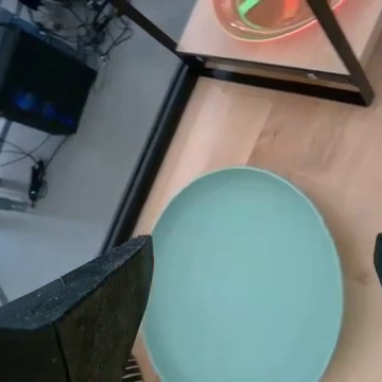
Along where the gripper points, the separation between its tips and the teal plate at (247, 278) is 6.1 inches.
